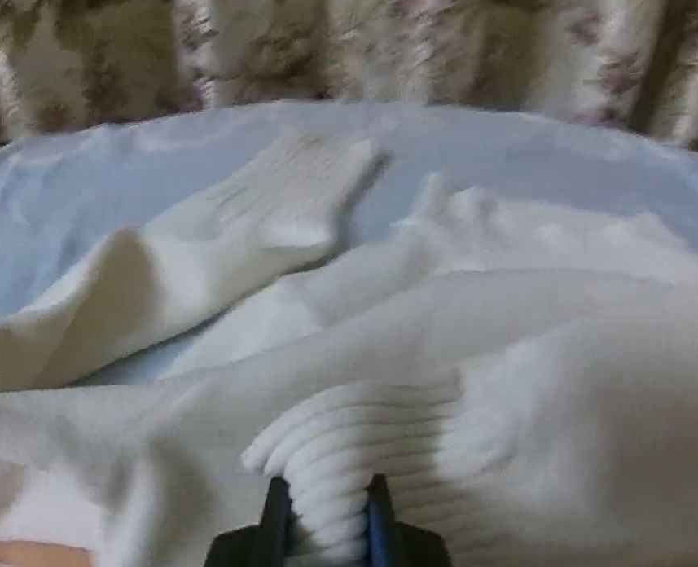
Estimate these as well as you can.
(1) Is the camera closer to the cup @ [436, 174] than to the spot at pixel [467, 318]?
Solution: not in view
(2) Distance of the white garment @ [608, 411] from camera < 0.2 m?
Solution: yes
